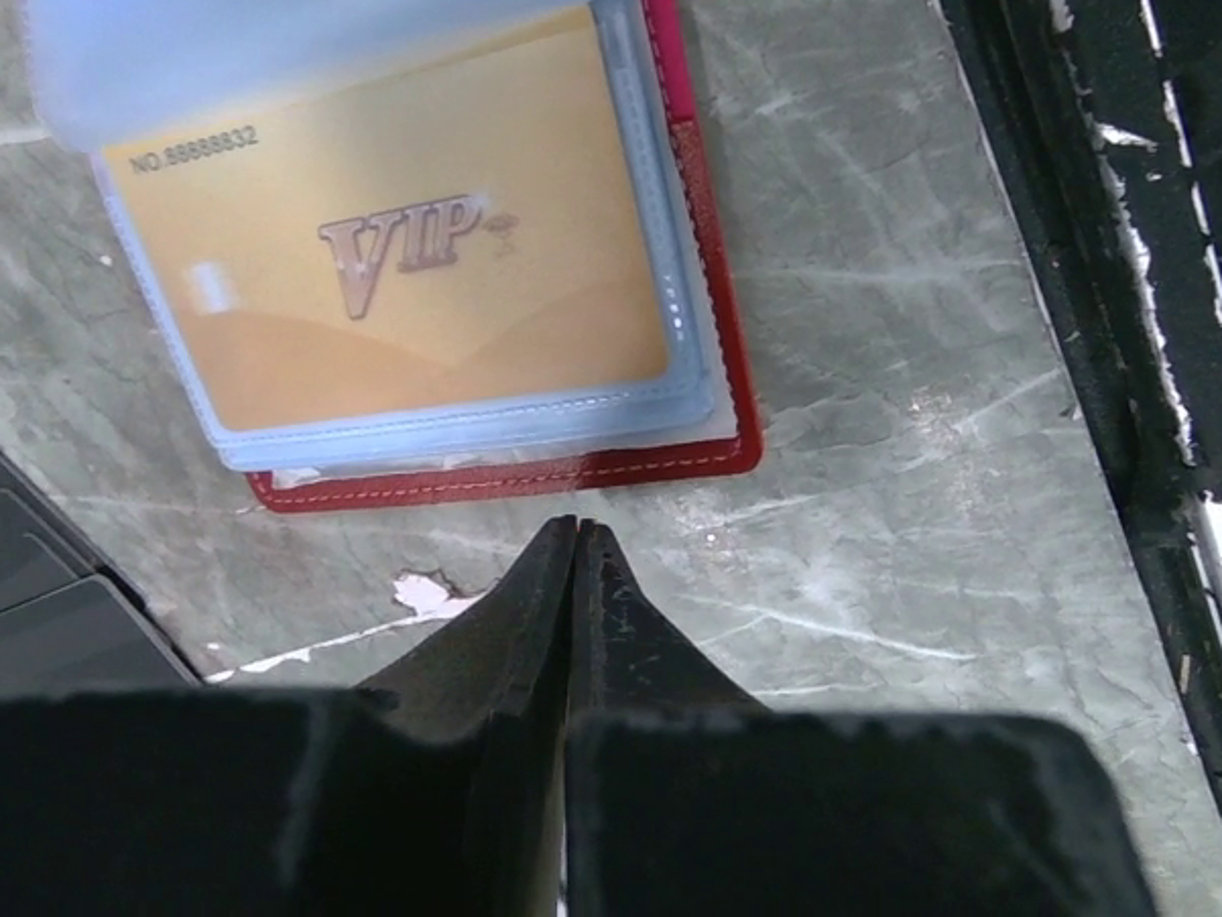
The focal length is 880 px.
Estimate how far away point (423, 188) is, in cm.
12.9
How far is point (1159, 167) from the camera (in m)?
0.113
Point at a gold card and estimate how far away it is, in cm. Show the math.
Location: (387, 226)
Edge pixels: (348, 88), (443, 403)
Apparent size = √((443 − 348)² + (403 − 88)²) = 329 px
True size ≈ 5.0 cm
Distance from the camera = focal length × true size / apparent size = 880 × 5.0 / 329 = 13.4 cm
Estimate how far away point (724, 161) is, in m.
0.128
